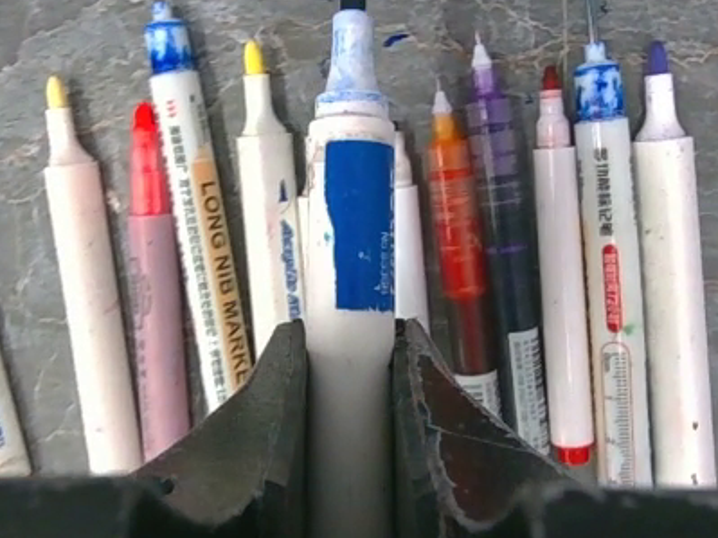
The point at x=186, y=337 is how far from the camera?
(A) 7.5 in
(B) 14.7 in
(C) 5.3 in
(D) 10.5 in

(A)

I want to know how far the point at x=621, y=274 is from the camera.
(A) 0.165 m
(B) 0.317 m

(A)

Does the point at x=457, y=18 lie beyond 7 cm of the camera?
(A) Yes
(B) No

(A)

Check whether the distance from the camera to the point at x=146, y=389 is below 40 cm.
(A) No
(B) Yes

(B)

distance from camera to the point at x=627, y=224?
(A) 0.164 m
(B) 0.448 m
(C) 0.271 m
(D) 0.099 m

(A)

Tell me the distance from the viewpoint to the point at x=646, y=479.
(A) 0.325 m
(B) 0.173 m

(B)

